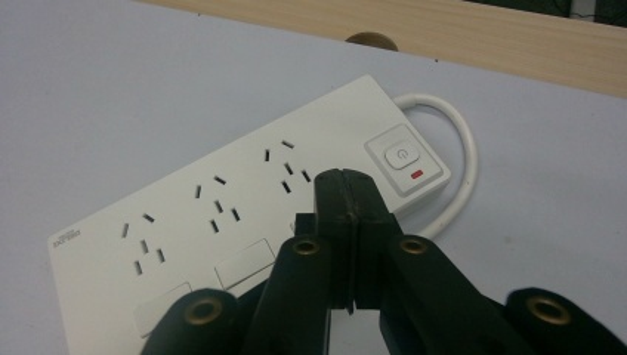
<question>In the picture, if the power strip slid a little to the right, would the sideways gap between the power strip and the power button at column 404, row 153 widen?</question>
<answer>No</answer>
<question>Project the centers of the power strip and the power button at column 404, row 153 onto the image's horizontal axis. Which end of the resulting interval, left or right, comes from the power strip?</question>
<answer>Left</answer>
